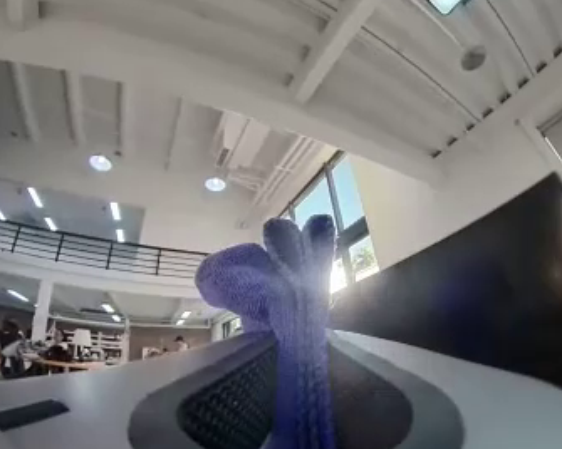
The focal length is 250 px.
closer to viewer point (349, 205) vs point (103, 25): point (103, 25)
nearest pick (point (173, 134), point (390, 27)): point (390, 27)
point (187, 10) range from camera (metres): 1.23
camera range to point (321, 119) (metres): 1.79
